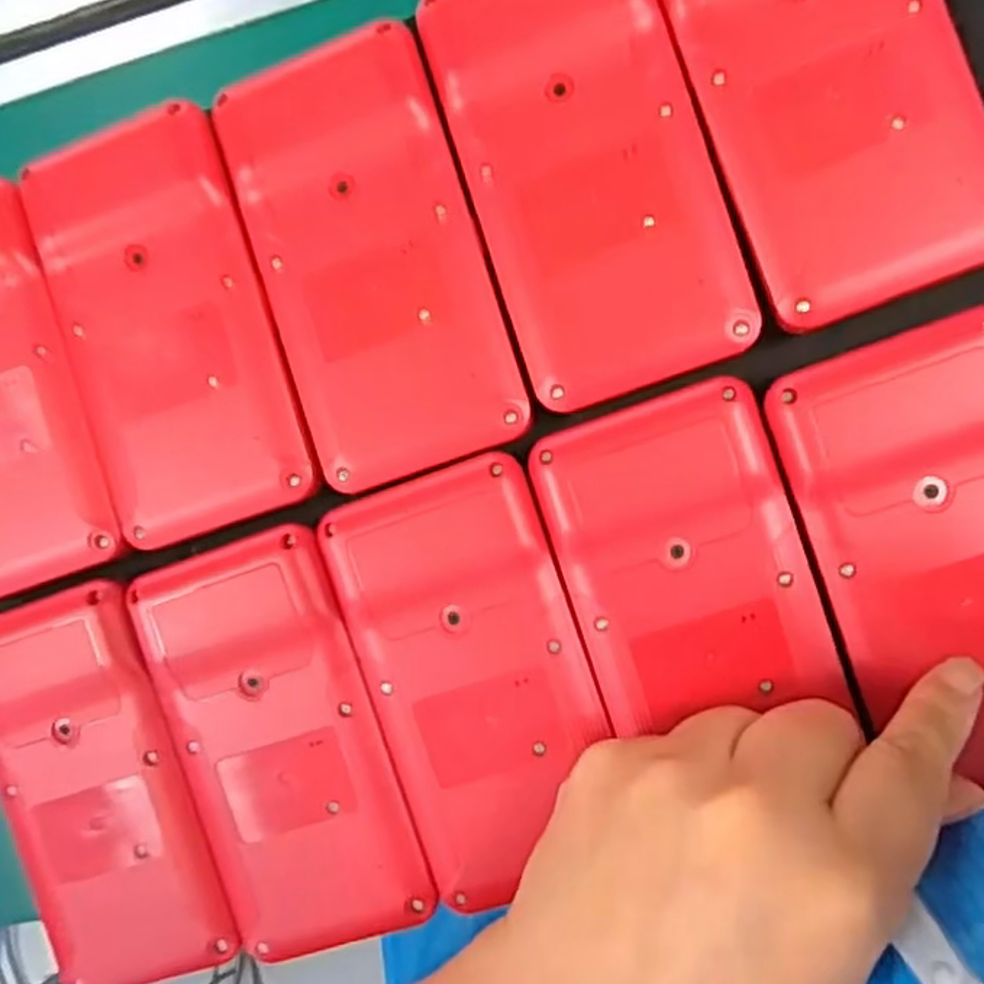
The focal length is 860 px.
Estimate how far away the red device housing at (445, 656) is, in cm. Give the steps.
Endpoints: (369, 495), (509, 900)
Actual size ~ 11.9 cm
Size in the image = sqrt((509 - 369)**2 + (900 - 495)**2) = 429 px
Depth = focal length * actual size / size in the image = 860 * 11.9 / 429 = 23.9 cm
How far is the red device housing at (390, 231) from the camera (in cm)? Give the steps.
Endpoints: (307, 54), (435, 467)
Actual size ~ 11.9 cm
Size in the image = sqrt((435 - 307)**2 + (467 - 54)**2) = 432 px
Depth = focal length * actual size / size in the image = 860 * 11.9 / 432 = 23.7 cm
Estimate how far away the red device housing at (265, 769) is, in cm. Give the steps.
Endpoints: (216, 549), (350, 943)
Actual size ~ 12.0 cm
Size in the image = sqrt((350 - 216)**2 + (943 - 549)**2) = 416 px
Depth = focal length * actual size / size in the image = 860 * 12.0 / 416 = 24.8 cm
